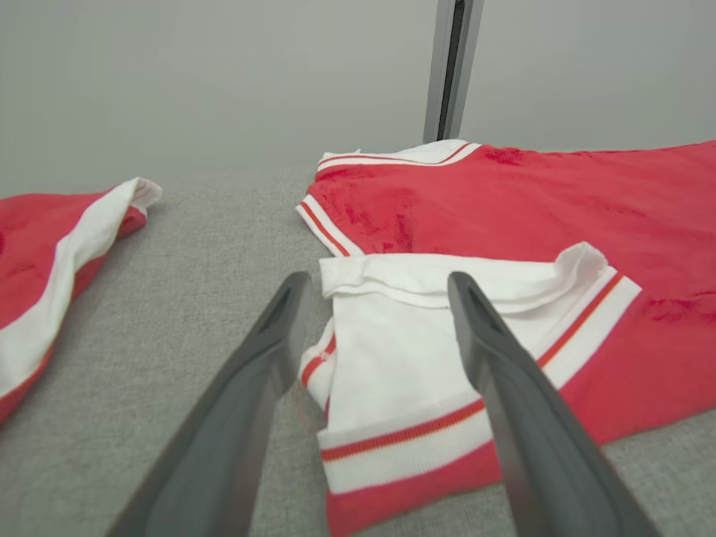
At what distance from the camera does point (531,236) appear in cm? 22.1
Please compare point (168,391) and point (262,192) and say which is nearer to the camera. point (168,391)
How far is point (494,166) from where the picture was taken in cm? 30.5
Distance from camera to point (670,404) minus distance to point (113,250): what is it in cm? -10.6
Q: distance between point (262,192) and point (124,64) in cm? 43.9
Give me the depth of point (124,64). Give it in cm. 56.2
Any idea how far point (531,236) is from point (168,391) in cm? 21.3
